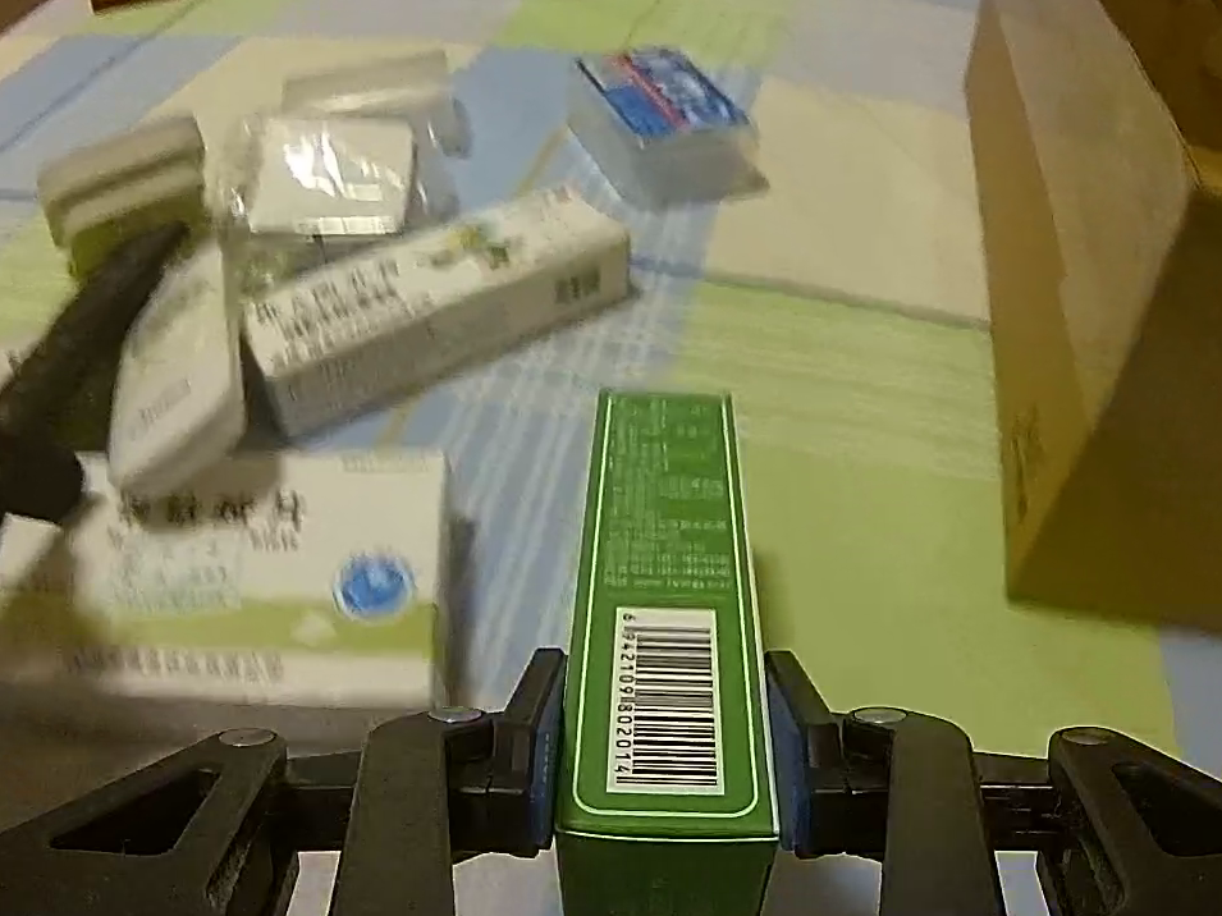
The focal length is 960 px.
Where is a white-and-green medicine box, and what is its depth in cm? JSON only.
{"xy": [664, 815], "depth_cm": 10.4}
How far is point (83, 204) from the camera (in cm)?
27.8
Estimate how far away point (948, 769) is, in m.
0.083
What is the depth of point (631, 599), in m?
0.136
